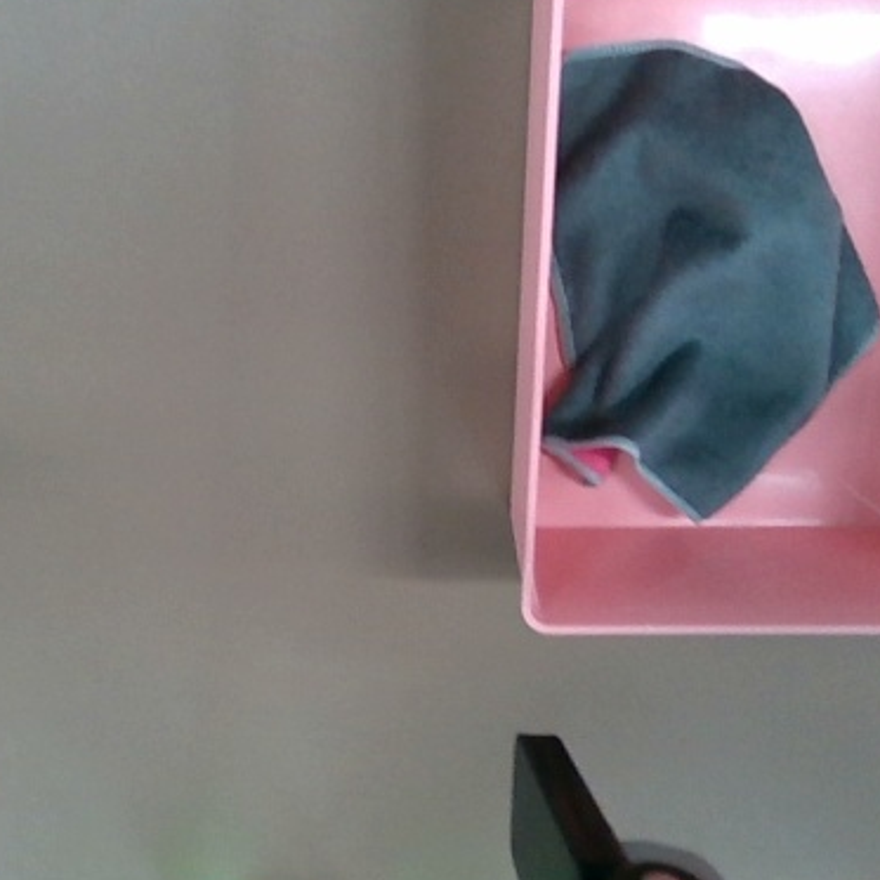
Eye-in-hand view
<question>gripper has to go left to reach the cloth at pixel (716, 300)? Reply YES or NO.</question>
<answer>NO</answer>
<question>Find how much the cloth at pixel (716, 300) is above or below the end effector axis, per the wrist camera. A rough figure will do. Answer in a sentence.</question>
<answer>Offset is 0.09 m up.</answer>
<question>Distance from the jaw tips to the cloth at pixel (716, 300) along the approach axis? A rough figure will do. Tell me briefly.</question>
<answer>Around 0.31 m to go.</answer>
